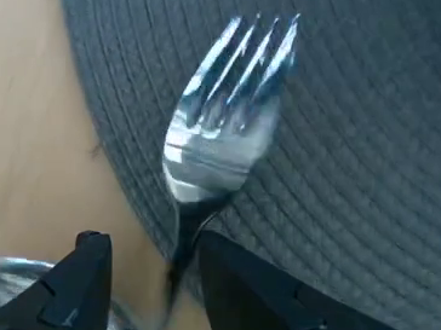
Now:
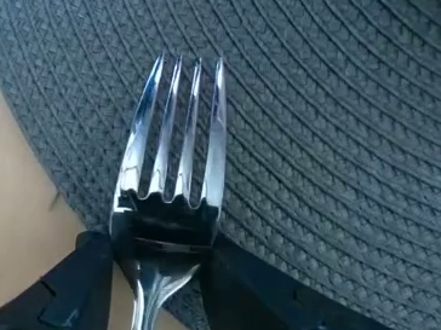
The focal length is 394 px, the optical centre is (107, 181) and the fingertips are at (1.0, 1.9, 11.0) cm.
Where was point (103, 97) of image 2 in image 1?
[158, 67]
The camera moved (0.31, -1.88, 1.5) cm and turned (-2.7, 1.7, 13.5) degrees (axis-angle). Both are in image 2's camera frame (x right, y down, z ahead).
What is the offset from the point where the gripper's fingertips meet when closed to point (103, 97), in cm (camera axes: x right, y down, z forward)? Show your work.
Match in image 1: (158, 67)
Lens distortion: small
Without the rotation = (158, 67) rotated by (2.7, -1.7, -13.5) degrees = (116, 39)
Disparity in y = 39 − 97 = -58 px
Pixels from centre = 39 − 181 = -142 px
Depth = (focal length × move down − pixels from centre × move ahead) ÷ disparity = (394 × (-1.88) − (-142) × 1.5) ÷ (-58) = (-740.72 − (-213)) ÷ (-58) = -527.72 ÷ (-58) = 9.1 cm
Right of the camera = (x − centre x) × depth ÷ focal length = (103 − 107) × 9.1 ÷ 394 = -0.1 cm
Down from the camera = (y − centre y) × depth ÷ focal length = (97 − 181) × 9.1 ÷ 394 = -1.9 cm
From the fingertips = (right, down, depth) − fingertips = (-0.1, -1.9, 9.1) − (1.0, 1.9, 11.0) = (-1.1, -3.8, -1.9) cm
Would the fingertips close on that exact spot? no
